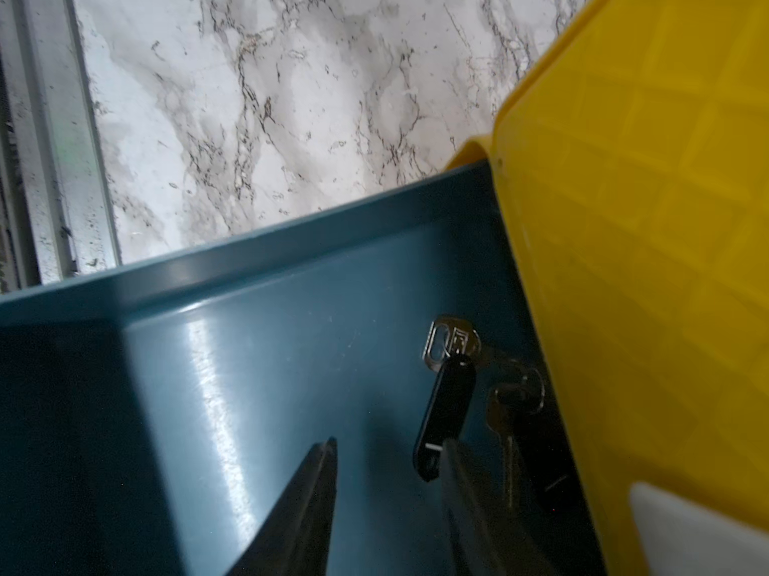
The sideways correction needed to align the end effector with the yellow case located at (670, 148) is 47 mm to the right.
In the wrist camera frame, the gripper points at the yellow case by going up.
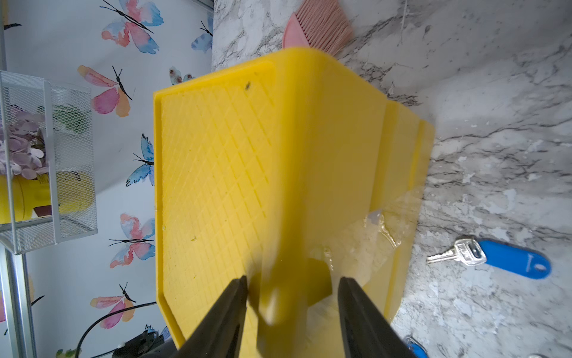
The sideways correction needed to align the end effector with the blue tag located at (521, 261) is 211 mm to the right.
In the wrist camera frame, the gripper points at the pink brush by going up.
